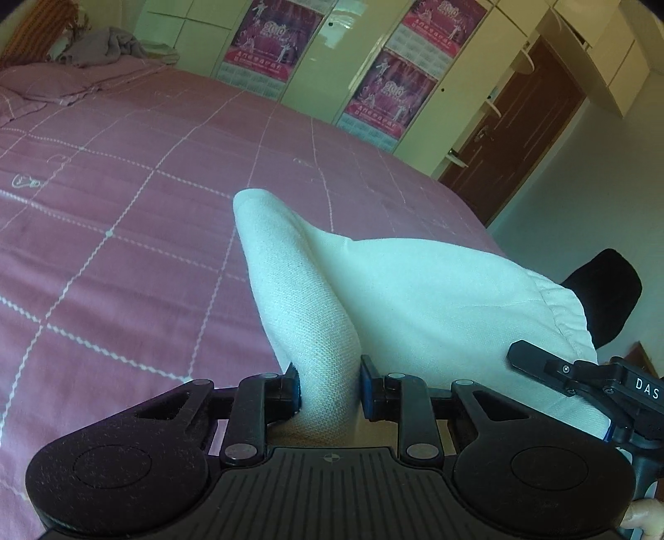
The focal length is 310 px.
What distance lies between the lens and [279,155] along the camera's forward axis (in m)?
0.620

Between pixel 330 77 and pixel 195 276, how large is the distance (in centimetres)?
156.5

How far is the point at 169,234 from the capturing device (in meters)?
0.330

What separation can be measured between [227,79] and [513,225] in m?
2.784

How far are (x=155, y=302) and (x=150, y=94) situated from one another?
65.5 cm

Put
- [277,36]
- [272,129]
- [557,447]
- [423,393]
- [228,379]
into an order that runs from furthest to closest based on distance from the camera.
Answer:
[277,36] > [272,129] > [228,379] > [423,393] > [557,447]

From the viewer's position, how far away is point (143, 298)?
0.268 meters

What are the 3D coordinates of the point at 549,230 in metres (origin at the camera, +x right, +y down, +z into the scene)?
(1.986, -0.494, 2.288)

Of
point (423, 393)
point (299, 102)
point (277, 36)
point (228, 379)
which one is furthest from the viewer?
point (299, 102)

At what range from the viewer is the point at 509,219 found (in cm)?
274.4

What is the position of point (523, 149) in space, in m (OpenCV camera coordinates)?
(1.775, -1.249, 2.268)

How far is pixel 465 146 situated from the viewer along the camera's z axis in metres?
2.248

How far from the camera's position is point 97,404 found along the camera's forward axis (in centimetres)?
18.0

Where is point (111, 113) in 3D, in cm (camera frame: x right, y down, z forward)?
(-44.0, -34.4, 43.5)

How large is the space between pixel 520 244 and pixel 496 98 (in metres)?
1.382

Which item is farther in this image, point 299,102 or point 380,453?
point 299,102

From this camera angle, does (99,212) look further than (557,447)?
Yes

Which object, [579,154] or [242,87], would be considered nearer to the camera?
[242,87]

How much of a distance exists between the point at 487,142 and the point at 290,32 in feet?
6.088

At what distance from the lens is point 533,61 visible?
163.0cm

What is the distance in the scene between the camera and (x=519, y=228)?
2.609 metres

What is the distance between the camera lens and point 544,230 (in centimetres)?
233.2

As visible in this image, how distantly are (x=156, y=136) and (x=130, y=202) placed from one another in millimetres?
213
